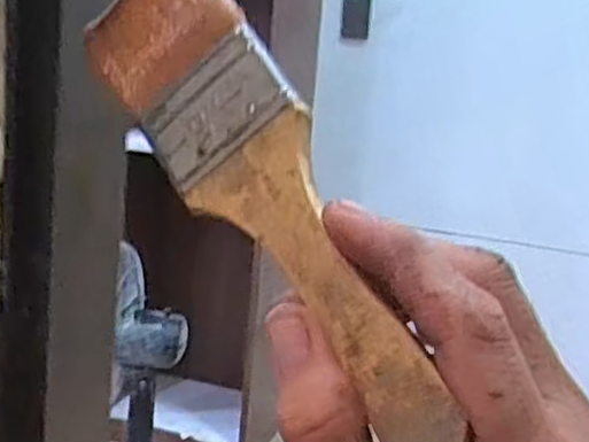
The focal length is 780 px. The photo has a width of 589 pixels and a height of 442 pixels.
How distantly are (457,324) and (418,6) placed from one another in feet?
7.13

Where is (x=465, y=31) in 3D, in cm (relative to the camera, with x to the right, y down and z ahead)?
(49.3, -54.6, 223.5)

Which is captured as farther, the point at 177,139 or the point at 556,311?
the point at 556,311

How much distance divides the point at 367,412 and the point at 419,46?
219.9cm

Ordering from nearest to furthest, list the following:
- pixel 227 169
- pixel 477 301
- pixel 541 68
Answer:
pixel 477 301
pixel 227 169
pixel 541 68

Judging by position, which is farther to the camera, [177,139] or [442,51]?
[442,51]

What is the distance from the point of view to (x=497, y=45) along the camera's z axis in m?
2.23

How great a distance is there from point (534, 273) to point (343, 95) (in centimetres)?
77.0

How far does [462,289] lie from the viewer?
0.19 m

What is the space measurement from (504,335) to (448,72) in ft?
7.25

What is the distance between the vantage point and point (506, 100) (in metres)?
2.28

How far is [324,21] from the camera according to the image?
2.28 metres

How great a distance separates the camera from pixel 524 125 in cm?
227.4

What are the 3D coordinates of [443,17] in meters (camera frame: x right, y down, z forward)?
(0.430, -0.586, 2.236)

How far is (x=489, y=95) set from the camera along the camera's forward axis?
2.29m

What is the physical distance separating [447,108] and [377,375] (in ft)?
7.31

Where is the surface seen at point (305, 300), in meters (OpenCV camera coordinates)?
(0.003, 0.021, 0.206)

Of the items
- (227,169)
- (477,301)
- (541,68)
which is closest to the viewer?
(477,301)

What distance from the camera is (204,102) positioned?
0.736 feet

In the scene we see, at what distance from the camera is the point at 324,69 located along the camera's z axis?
92.05 inches

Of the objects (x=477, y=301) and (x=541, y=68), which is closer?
(x=477, y=301)

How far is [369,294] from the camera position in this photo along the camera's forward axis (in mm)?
200

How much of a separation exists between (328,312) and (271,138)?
51mm
